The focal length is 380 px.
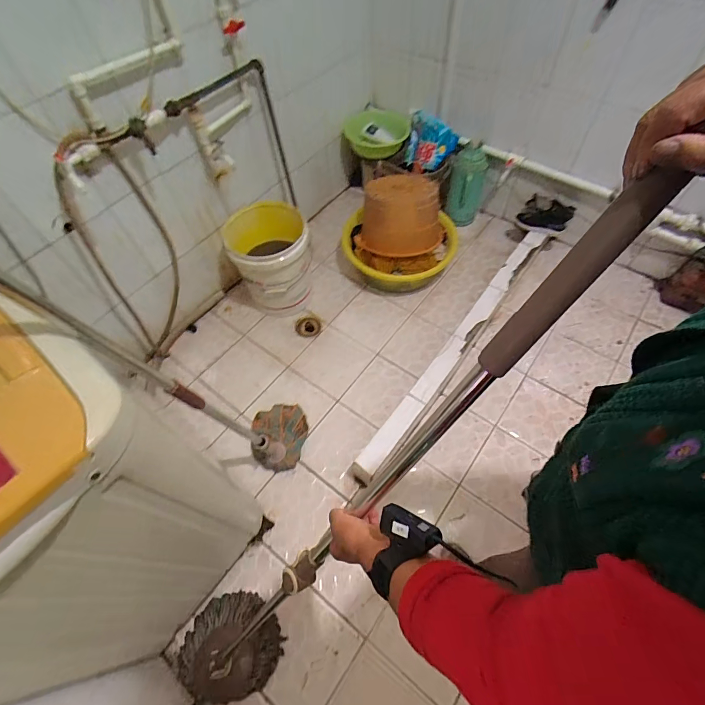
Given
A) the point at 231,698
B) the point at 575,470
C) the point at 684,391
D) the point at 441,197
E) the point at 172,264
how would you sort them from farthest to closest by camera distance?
the point at 441,197 → the point at 172,264 → the point at 231,698 → the point at 575,470 → the point at 684,391

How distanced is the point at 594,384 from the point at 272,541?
1.224 m

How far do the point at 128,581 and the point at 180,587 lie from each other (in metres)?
0.223

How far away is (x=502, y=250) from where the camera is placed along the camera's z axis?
178.8cm

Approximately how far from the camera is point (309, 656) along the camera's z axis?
39.85 inches

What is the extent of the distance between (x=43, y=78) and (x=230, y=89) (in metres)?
0.481

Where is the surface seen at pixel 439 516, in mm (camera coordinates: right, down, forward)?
(264, 497, 1170)

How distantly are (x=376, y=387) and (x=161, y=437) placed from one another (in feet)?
2.903

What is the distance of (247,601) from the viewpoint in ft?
3.492

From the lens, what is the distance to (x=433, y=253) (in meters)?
1.586

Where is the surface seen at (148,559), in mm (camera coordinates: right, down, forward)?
(-355, 359, 670)

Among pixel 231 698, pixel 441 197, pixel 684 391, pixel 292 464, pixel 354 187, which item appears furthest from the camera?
pixel 354 187

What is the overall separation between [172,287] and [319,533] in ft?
3.322

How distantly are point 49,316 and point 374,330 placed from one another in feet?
3.794

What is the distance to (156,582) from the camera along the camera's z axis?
28.81 inches

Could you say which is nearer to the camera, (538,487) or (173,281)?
(538,487)

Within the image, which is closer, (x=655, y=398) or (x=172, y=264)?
(x=655, y=398)

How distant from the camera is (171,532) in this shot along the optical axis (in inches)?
26.83

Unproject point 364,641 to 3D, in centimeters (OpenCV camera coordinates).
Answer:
(3.1, 77.0, 102.8)

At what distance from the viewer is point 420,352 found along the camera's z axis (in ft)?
4.862

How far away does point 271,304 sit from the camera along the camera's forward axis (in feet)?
4.938

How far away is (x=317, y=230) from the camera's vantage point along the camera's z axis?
1.708m

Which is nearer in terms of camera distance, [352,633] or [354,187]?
[352,633]
